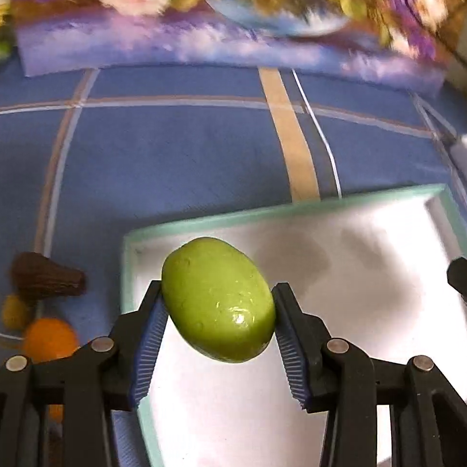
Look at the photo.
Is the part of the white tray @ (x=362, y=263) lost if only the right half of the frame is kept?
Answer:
no
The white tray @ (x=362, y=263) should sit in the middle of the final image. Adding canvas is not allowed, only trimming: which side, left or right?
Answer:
left
